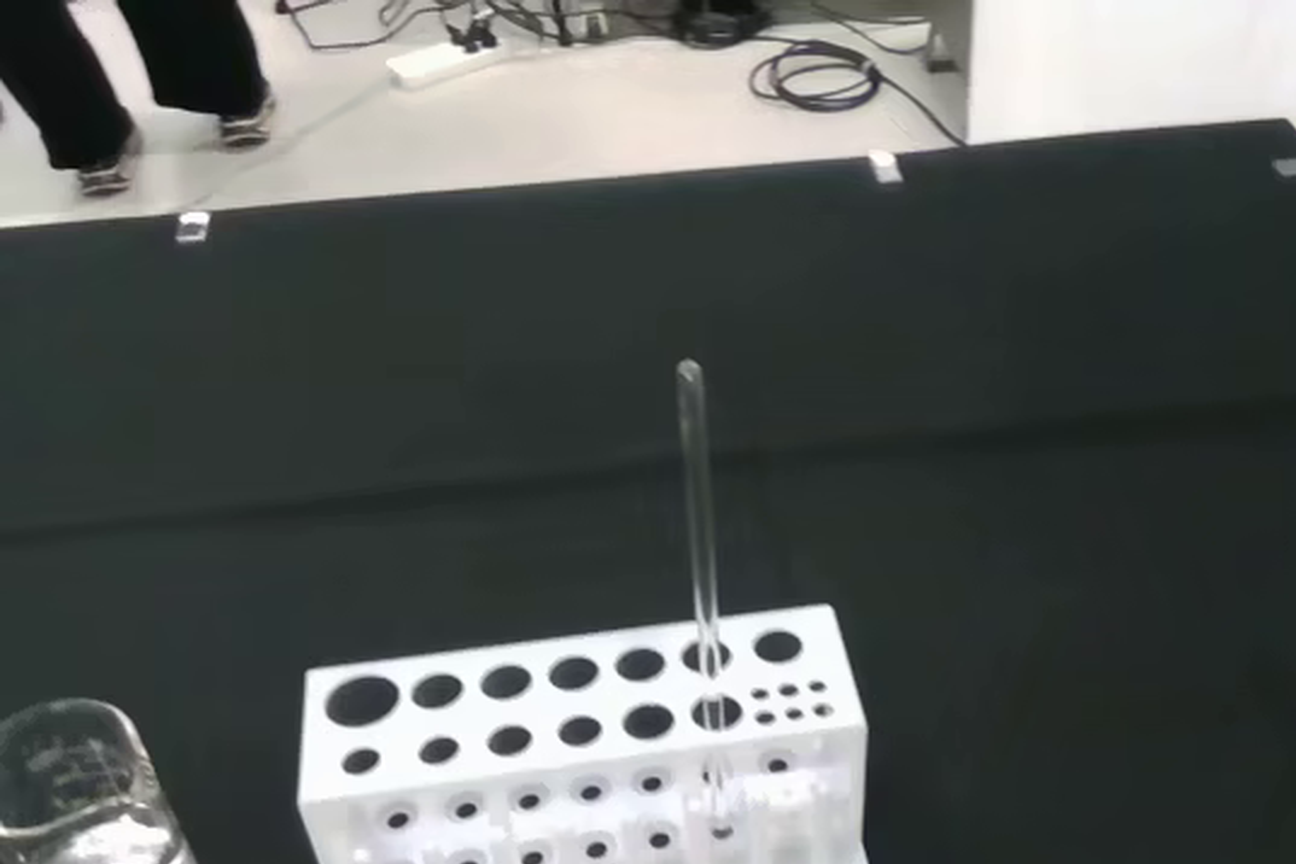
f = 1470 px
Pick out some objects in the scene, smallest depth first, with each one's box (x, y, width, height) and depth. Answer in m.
- glass stirring rod: [676, 360, 53, 477], 0.518 m
- coiled black cable: [748, 39, 217, 108], 2.774 m
- white power strip: [386, 0, 222, 89], 2.789 m

